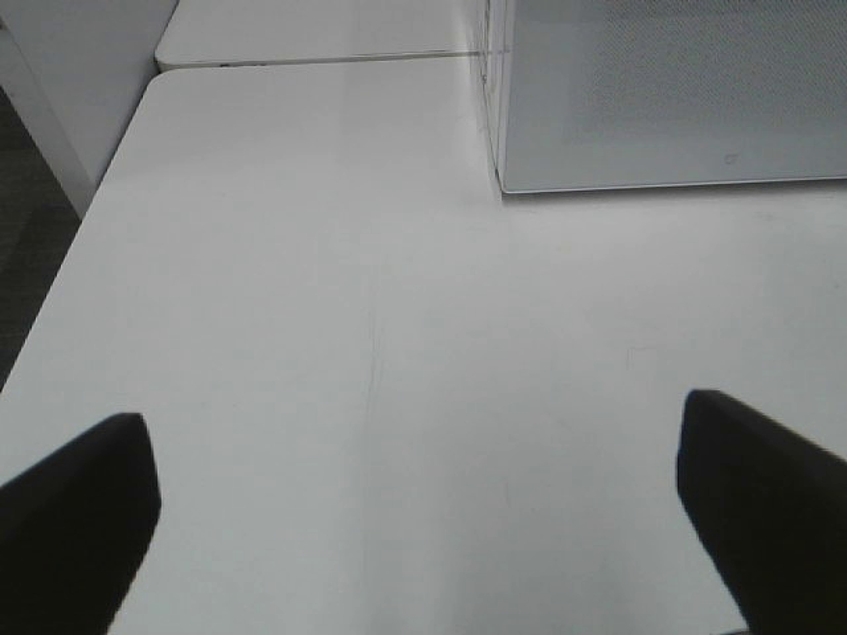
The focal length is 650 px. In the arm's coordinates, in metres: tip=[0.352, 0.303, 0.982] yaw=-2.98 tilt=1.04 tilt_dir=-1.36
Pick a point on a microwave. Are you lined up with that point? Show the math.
Microwave: pixel (610, 93)
Where the gripper would land if it went straight down: below the image
Error right in the image: about 0.128 m
Error up in the image: about 0.358 m
Image right, in the arm's axes = (cos(yaw), sin(yaw)) = (cos(-2.98), sin(-2.98)) = (-0.987, -0.161)
Image up, in the arm's axes = (-sin(yaw), cos(yaw)) = (0.161, -0.987)
Move = error right * image right + error up * image up = 0.128 * (-0.987, -0.161) + 0.358 * (0.161, -0.987) = (-0.069, -0.374) m
New position = tip + move = (0.352, 0.303) + (-0.069, -0.374) = (0.283, -0.071) m
Distance to move = sqrt((-0.069)^2 + (-0.374)^2) = 0.380 m
Lined up (within 0.02 m)? 0.380 >= 0.02, so no
